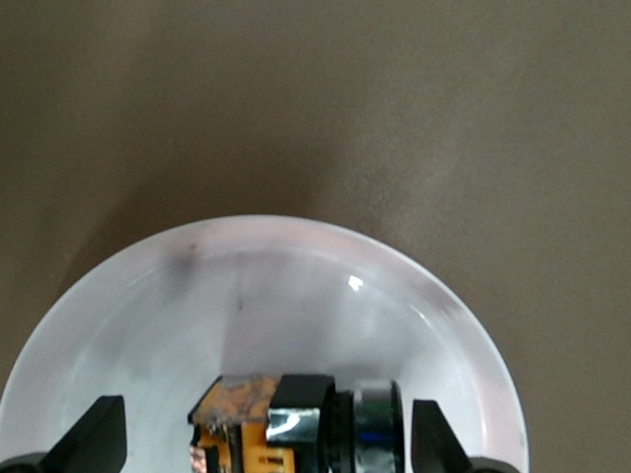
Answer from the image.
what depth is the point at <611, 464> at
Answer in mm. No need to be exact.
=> 192
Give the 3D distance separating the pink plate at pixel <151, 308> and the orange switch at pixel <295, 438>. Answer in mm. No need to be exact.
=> 69
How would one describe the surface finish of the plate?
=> The plate has a smooth, glossy finish that shows bright reflections.
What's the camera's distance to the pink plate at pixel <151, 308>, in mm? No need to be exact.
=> 174
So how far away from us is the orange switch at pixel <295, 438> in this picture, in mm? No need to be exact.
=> 146
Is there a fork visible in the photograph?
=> No, there is no fork visible in the photograph.
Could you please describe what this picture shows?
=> The picture shows an orange and black component with a shiny metallic ring in front of a pale round plate on a brownish surface, with two dark gripper fingers at the lower edge.
